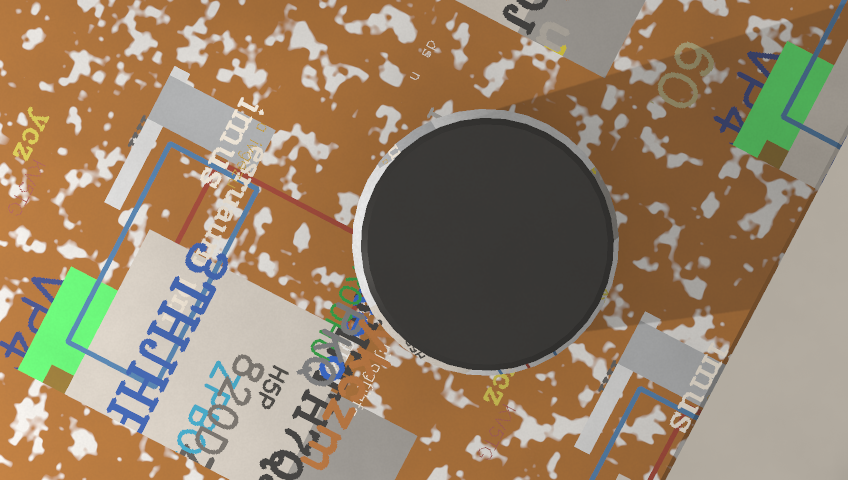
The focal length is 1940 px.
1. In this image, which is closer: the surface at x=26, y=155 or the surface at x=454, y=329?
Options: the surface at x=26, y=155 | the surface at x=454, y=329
the surface at x=454, y=329
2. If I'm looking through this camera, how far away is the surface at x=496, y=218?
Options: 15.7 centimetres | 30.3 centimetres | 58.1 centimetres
58.1 centimetres
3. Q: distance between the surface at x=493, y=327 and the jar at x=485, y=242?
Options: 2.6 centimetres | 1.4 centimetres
2.6 centimetres
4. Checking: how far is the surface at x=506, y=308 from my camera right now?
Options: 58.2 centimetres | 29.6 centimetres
58.2 centimetres
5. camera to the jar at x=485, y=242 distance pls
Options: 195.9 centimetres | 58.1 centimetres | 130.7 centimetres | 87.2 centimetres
58.1 centimetres
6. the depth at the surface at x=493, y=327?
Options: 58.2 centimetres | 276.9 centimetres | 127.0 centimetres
58.2 centimetres
